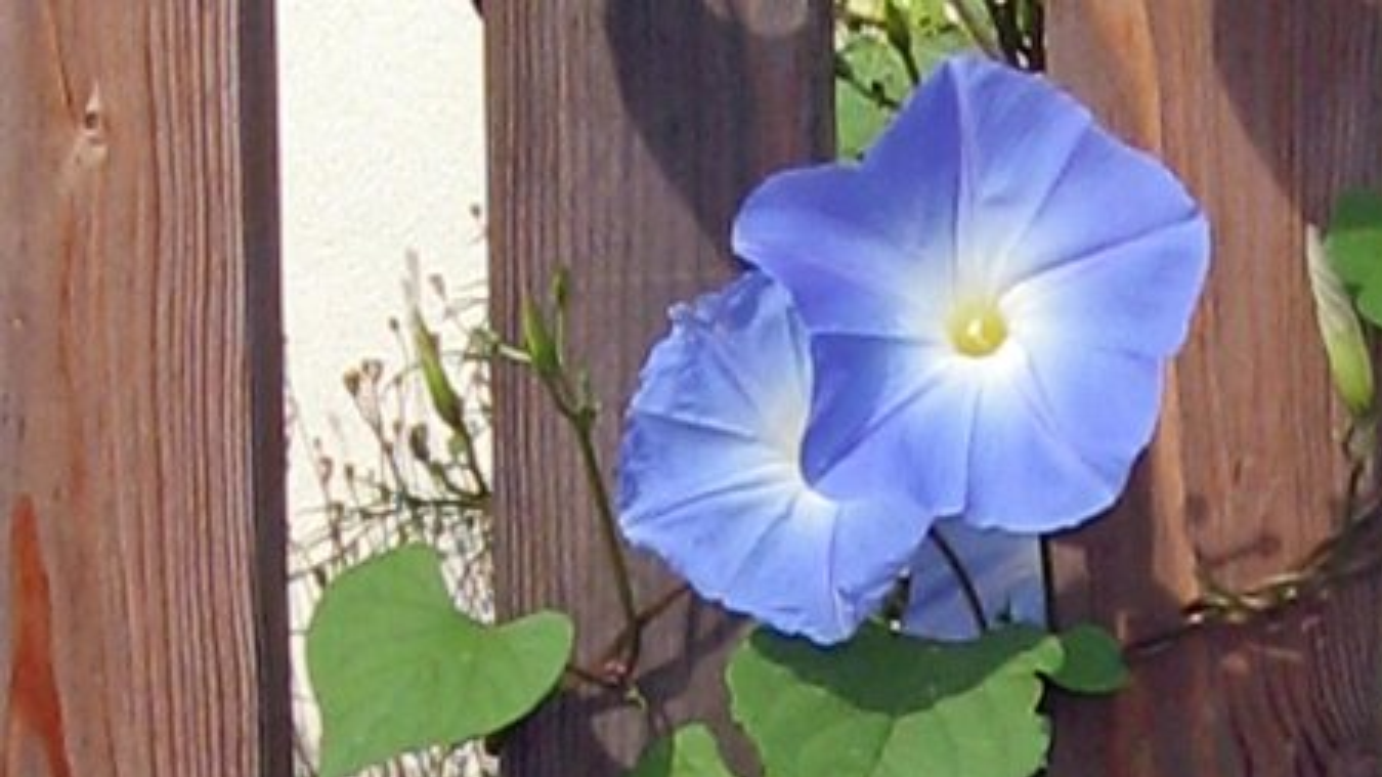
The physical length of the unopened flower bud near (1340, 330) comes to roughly 0.04 m.
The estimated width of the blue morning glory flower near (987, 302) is 0.08 m.
